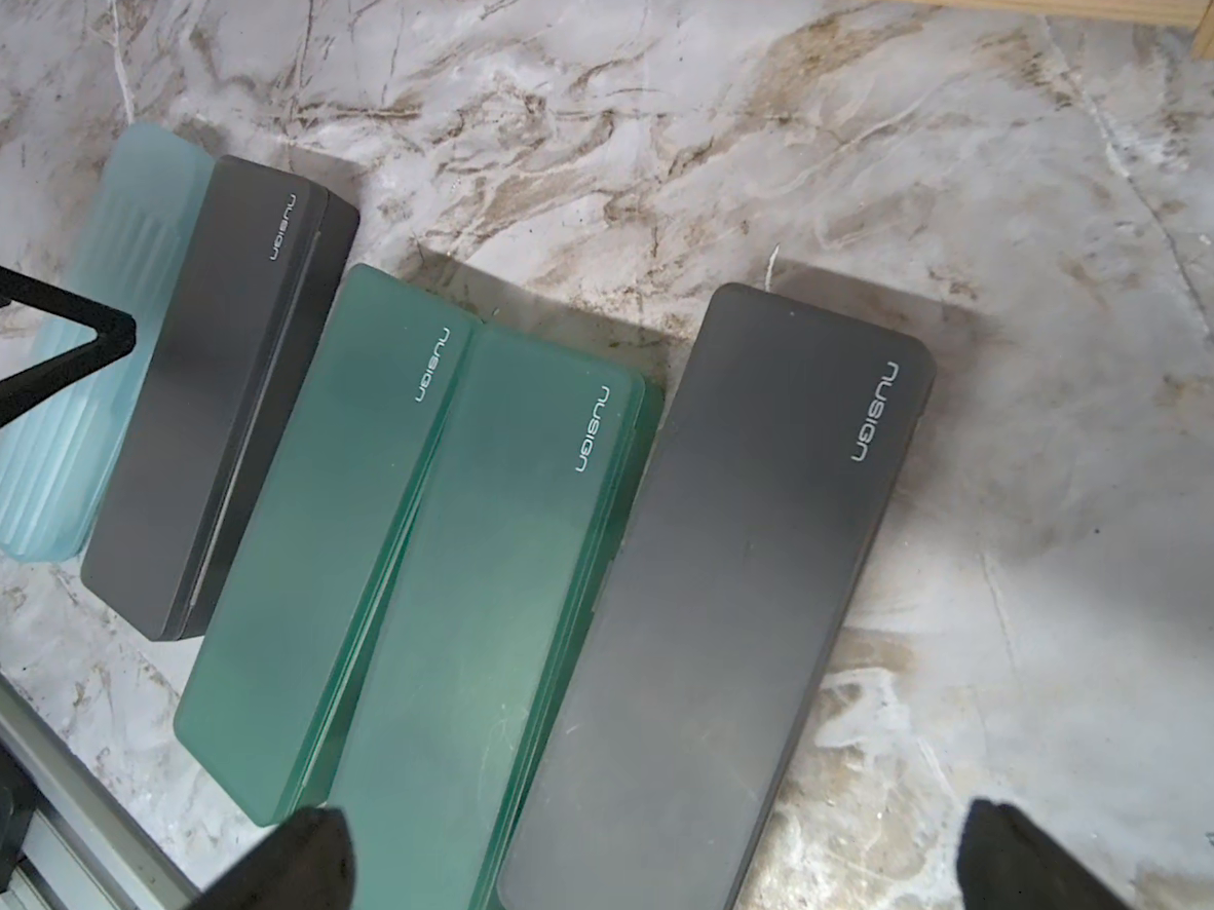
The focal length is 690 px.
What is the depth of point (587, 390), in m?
0.23
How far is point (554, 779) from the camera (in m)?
0.21
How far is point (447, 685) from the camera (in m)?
0.23
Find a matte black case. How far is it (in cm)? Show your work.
Pixel: (273, 230)
Endpoints: (140, 630), (293, 176)
Size in pixels = √((293 − 140)² + (630 − 176)²) = 479 px
Physical size ≈ 19.4 cm
Distance from the camera = focal length × physical size / size in pixels = 690 × 19.4 / 479 = 27.9 cm
